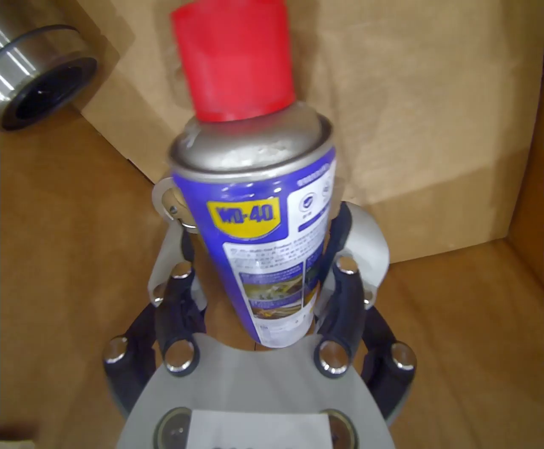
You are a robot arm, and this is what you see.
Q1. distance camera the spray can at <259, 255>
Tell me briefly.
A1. 74 millimetres from the camera.

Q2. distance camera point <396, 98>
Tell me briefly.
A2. 85 millimetres from the camera.

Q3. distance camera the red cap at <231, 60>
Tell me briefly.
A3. 50 millimetres from the camera.

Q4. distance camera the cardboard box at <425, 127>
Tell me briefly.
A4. 92 millimetres from the camera.

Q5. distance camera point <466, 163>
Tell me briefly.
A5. 100 millimetres from the camera.

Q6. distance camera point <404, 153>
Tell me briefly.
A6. 102 millimetres from the camera.

